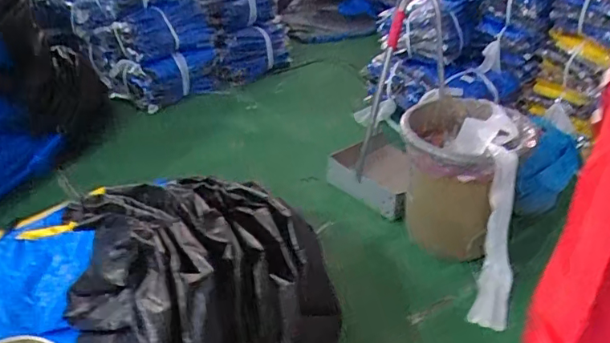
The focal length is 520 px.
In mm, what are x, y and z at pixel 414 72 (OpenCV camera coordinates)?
(395, -357, 1881)

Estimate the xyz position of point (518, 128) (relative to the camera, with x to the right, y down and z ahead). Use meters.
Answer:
(0.469, -0.095, 1.149)

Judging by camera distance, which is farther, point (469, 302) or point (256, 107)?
point (256, 107)

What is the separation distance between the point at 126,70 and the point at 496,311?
1.413 meters

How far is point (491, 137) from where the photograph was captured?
1139 mm

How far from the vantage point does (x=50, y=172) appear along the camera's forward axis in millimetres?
1522

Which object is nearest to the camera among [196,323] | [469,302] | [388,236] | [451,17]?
[196,323]

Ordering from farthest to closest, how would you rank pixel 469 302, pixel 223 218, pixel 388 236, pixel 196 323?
pixel 388 236 > pixel 469 302 > pixel 223 218 > pixel 196 323

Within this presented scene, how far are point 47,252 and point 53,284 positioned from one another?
7.5 centimetres

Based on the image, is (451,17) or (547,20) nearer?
(547,20)

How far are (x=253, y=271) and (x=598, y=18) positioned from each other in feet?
3.892

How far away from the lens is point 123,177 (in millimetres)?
1623

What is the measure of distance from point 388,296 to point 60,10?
1554 millimetres

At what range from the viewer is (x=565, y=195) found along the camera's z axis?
136.2 centimetres

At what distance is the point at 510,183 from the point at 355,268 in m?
0.394

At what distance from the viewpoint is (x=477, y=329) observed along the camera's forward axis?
3.414ft

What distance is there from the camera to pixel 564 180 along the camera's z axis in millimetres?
1331

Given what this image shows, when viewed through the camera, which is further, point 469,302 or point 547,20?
point 547,20

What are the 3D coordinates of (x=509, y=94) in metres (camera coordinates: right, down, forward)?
(0.671, -0.255, 1.714)

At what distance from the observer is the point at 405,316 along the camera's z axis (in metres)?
1.091

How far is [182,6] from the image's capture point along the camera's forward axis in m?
1.861

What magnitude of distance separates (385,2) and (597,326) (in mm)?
2688

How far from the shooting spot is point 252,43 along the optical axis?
2250 millimetres
